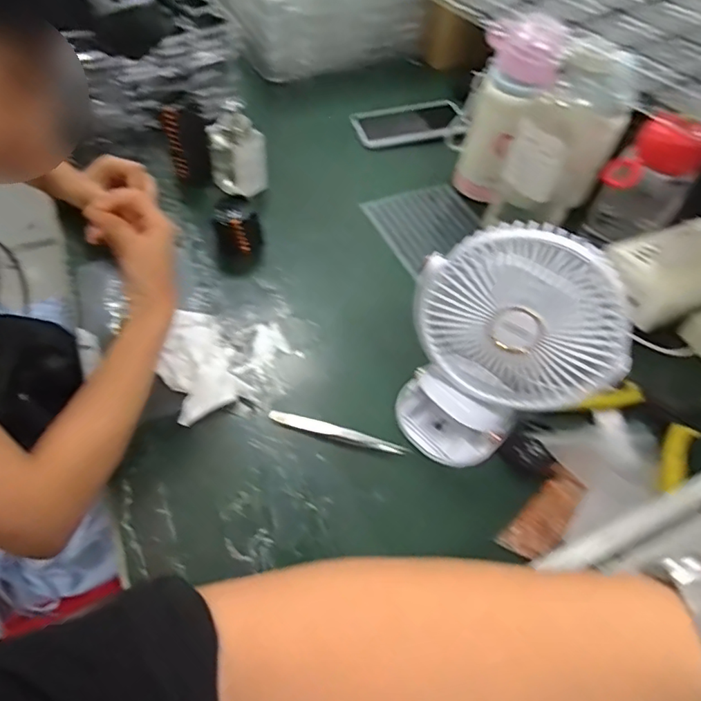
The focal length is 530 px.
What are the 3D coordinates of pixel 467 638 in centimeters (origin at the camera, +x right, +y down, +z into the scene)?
(4.9, 12.2, 23.6)

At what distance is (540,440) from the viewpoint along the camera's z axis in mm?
470

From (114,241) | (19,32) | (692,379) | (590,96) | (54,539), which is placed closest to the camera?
(19,32)

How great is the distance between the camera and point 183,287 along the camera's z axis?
60.1cm

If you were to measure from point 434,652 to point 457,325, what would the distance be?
257mm

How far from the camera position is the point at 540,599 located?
0.769ft

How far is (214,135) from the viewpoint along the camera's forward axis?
27.10 inches

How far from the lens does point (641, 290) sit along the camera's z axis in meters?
0.590

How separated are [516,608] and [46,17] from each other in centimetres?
48.4

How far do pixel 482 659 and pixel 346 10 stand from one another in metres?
0.941

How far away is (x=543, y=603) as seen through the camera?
23.3 centimetres

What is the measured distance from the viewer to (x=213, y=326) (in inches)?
22.30

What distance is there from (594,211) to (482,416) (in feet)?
1.138

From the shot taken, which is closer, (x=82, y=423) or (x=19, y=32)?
(x=19, y=32)

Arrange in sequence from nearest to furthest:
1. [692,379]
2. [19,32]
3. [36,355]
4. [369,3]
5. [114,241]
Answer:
1. [19,32]
2. [114,241]
3. [692,379]
4. [36,355]
5. [369,3]

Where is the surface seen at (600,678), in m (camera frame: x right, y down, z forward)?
(0.096, 0.126, 0.220)

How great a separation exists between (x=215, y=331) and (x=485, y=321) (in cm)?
29.0

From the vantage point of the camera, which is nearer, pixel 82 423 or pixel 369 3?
pixel 82 423

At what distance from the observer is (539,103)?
56.9 cm

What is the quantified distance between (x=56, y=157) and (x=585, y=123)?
54.1 centimetres

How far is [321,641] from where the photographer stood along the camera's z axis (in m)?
0.244

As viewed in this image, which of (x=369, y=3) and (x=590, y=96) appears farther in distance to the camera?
(x=369, y=3)

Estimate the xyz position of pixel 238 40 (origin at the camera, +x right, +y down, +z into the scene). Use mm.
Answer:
(-165, -454, 749)
